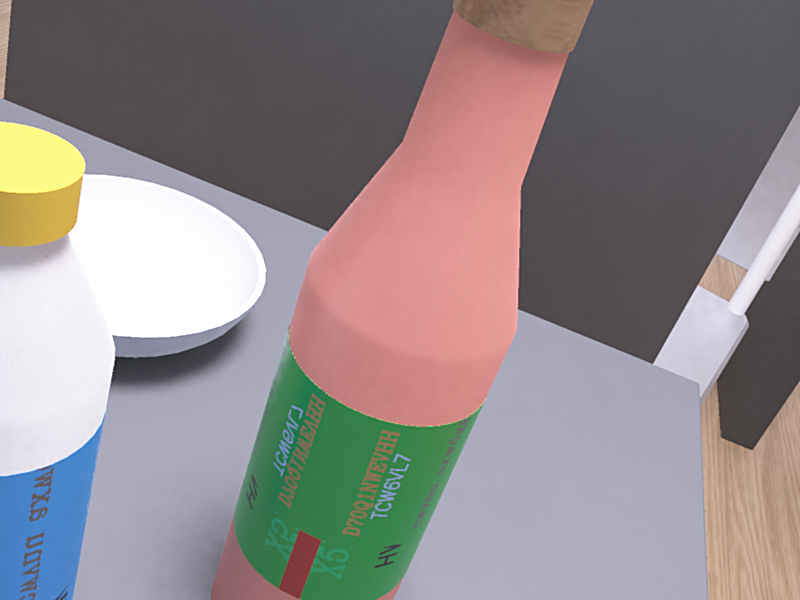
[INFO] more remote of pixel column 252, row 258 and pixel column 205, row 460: pixel column 252, row 258
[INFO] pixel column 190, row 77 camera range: 71.0cm
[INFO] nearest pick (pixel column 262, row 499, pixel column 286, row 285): pixel column 262, row 499
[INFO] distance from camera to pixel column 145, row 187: 47.0cm
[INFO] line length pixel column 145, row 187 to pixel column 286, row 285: 8.7cm
